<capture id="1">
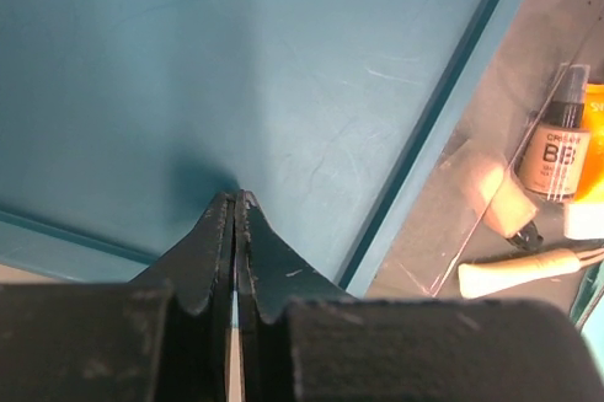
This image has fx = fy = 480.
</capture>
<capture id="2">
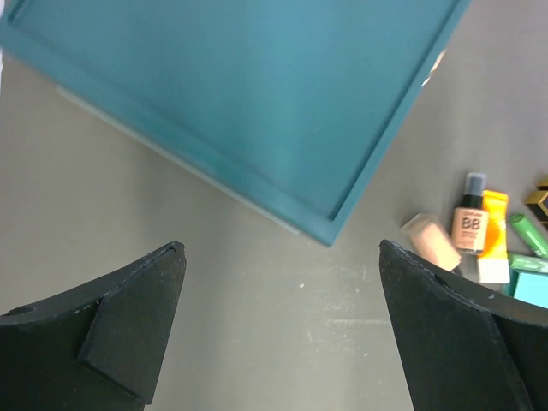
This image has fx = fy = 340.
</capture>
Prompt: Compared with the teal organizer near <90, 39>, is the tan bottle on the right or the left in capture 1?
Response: right

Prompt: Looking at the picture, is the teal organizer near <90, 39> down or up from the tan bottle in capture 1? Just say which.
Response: up

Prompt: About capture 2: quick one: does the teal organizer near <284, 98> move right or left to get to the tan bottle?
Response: right

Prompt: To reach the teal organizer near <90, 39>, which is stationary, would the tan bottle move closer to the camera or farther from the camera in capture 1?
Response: closer

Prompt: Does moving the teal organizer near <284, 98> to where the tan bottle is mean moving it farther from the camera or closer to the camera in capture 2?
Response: farther

